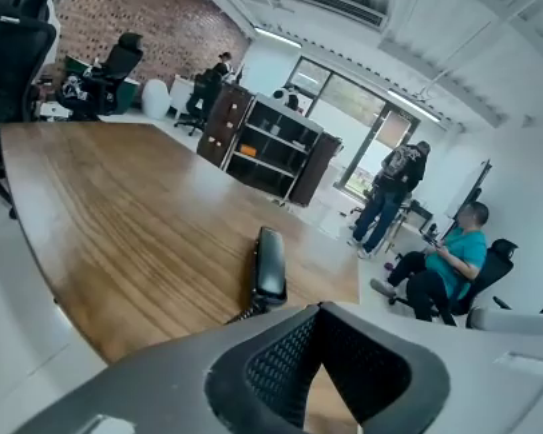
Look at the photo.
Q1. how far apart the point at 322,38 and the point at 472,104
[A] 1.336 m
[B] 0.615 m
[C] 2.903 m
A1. C

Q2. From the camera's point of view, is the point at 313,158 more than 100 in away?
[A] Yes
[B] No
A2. B

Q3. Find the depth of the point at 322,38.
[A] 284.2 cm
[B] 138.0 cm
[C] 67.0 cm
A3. A

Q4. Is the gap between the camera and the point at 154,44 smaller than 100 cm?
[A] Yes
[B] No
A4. B

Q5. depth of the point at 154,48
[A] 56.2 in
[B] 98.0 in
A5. B

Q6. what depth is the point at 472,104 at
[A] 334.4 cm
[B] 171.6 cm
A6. B

